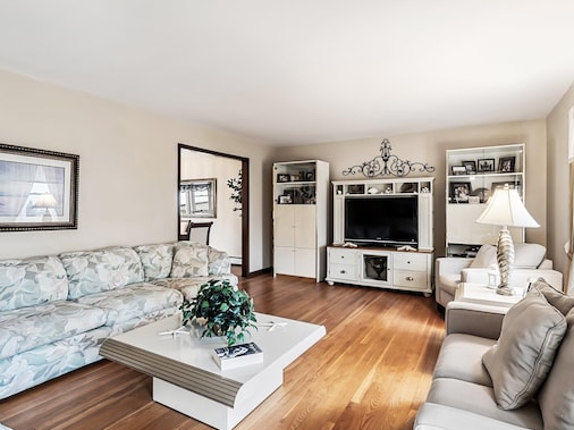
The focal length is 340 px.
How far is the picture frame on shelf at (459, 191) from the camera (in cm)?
473.0
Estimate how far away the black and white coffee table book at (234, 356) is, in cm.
174.7
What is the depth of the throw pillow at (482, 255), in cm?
377.7
